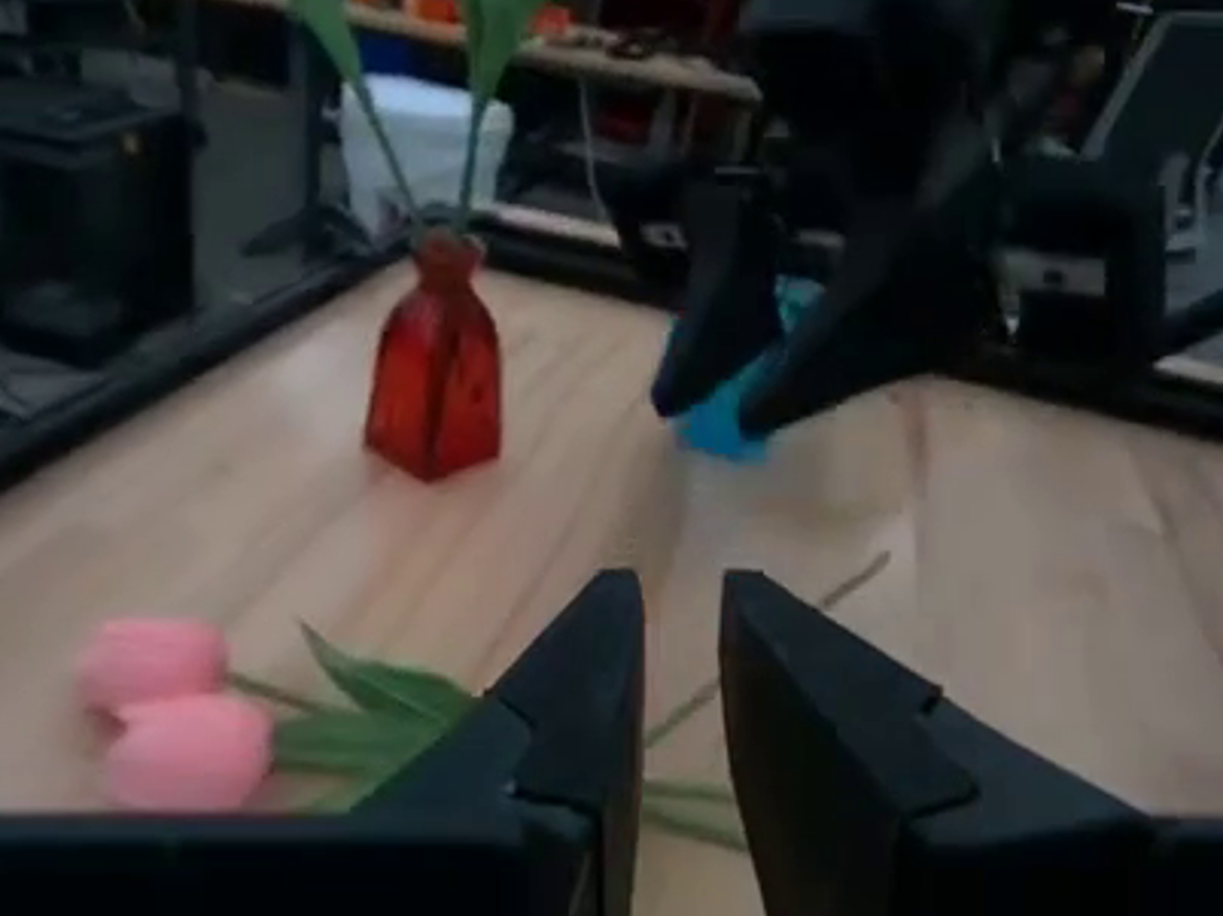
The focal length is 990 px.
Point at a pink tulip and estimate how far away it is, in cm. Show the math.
Pixel: (190, 747)
Opposite edges: (108, 753), (269, 753)
Span in pixels = 269 - 108 = 161 px
Physical span ≈ 4.6 cm
Depth = focal length · physical span / span in pixels = 990 · 4.6 / 161 = 28.3 cm
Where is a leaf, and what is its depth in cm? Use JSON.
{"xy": [393, 689], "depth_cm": 33.7}
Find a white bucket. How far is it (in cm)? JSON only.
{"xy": [421, 108], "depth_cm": 247.5}
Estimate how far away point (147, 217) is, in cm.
231.6
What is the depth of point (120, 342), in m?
2.326
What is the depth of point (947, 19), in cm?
27.6
